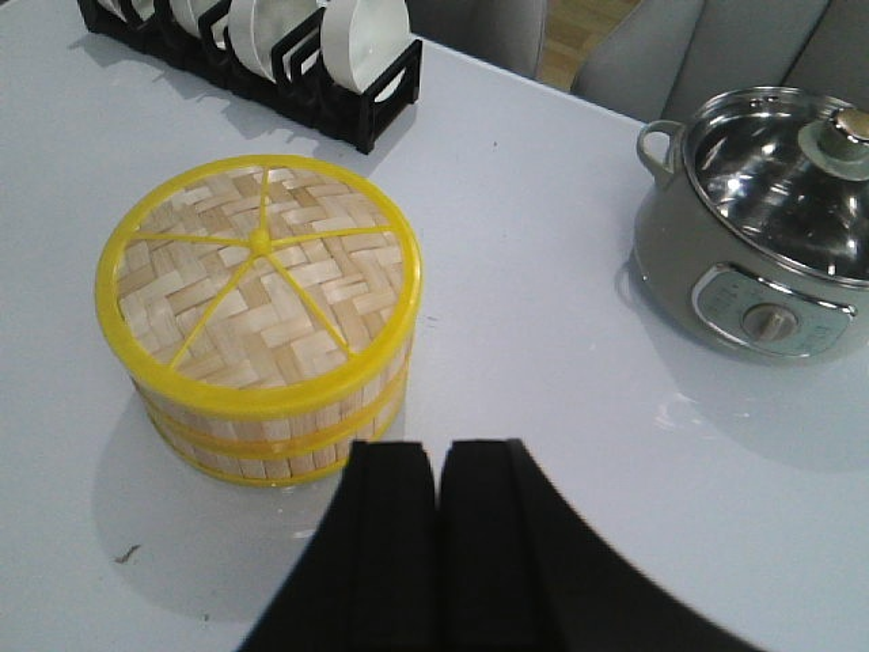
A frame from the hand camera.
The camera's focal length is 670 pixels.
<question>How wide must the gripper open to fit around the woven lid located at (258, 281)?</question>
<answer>About 21.4 cm across.</answer>
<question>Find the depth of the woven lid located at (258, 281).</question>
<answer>About 44.0 cm from the camera.</answer>
